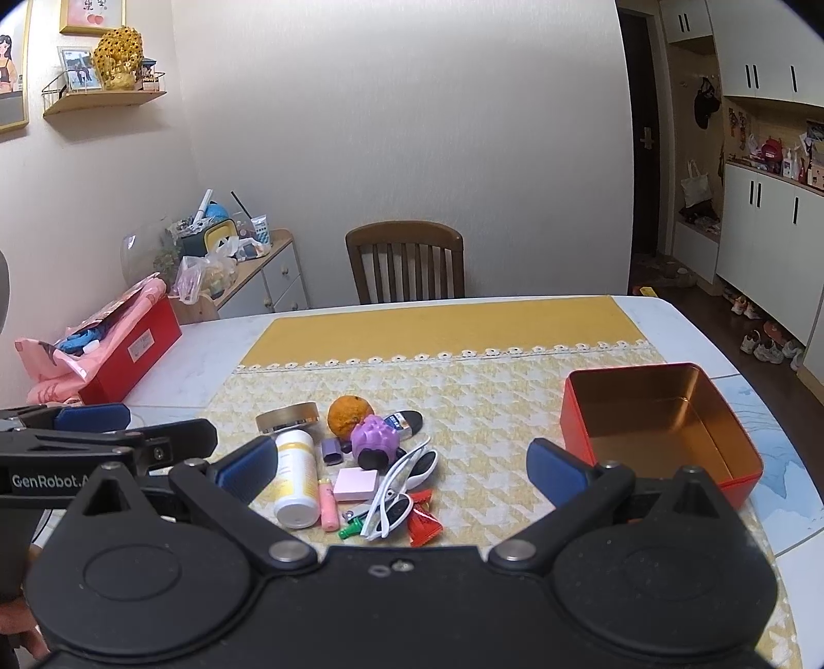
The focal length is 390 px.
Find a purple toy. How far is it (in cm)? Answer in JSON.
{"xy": [376, 444], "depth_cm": 38.3}
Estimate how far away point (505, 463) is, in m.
0.382
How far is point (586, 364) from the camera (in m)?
0.500
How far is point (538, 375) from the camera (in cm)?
49.7
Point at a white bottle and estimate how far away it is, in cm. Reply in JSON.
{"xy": [296, 507], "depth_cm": 32.3}
